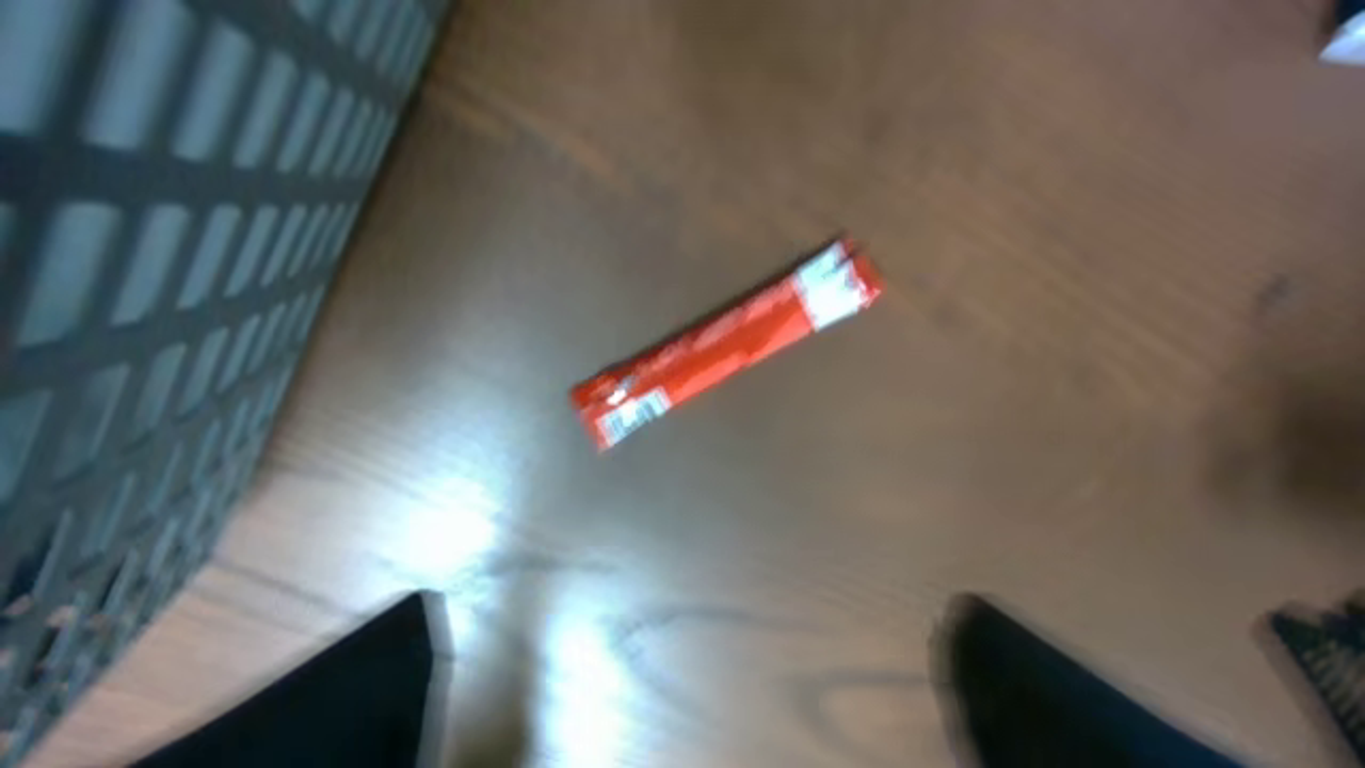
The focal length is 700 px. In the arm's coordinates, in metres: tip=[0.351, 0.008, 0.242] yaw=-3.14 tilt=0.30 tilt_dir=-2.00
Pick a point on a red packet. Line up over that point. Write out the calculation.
Red packet: at (826, 289)
Spot straight below the gripper: (619, 356)
Gap right in the picture ≈ 0.101 m
Gap up in the picture ≈ 0.035 m
Picture right, in the arm's axes = (cos(yaw), sin(yaw)) = (cos(-3.14), sin(-3.14)) = (-1.000, -0.002)
Picture up, in the arm's axes = (-sin(yaw), cos(yaw)) = (0.002, -1.000)
Move = gap right × picture right + gap up × picture up = 0.101 × (-1.000, -0.002) + 0.035 × (0.002, -1.000) = (-0.101, -0.035) m
Goal = tip + move = (0.351, 0.008) + (-0.101, -0.035) = (0.250, -0.027) m
Distance to move = √((-0.101)² + (-0.035)²) = 0.107 m
Lined up already (within 0.02 m)? 0.107 ≥ 0.02, so no
